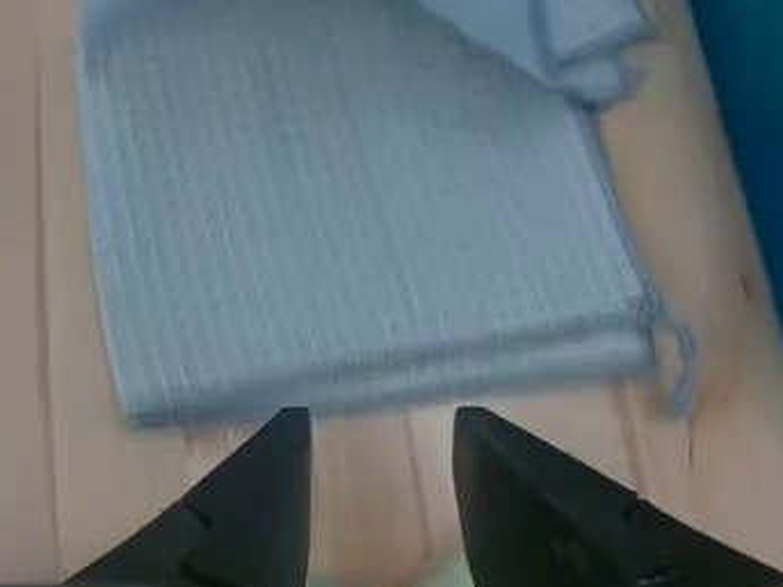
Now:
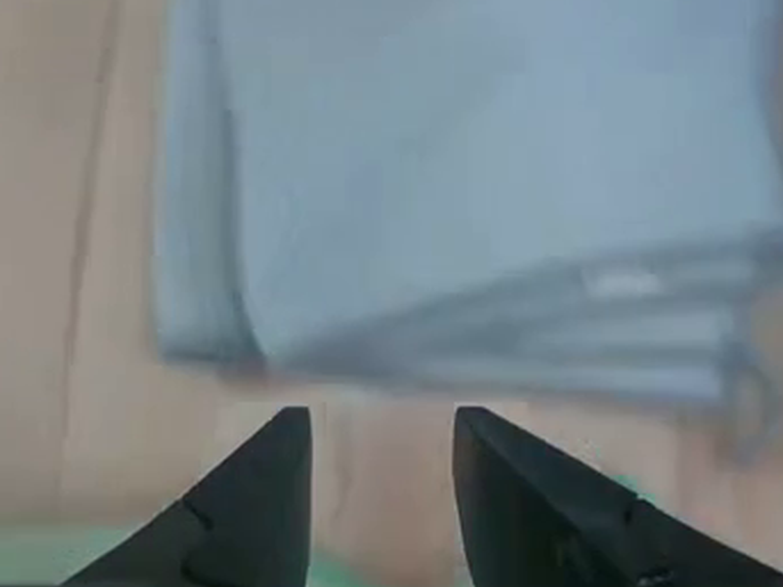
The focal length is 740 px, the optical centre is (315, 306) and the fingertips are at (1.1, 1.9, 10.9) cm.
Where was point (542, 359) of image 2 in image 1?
[478, 355]
